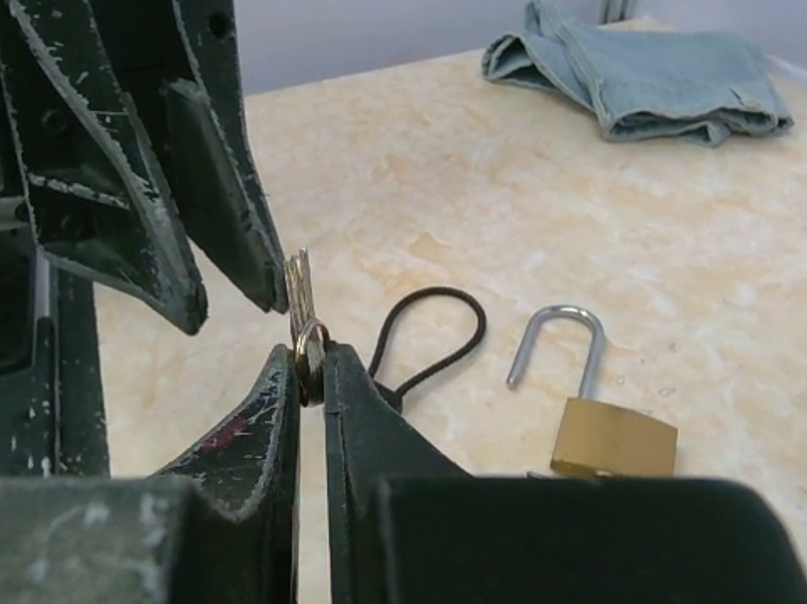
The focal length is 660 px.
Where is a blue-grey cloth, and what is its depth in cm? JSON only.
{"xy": [698, 86], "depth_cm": 58.8}
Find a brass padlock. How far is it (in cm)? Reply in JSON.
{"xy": [604, 438], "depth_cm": 33.4}
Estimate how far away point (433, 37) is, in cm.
82.0
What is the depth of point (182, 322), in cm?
15.0
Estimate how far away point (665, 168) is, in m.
0.554
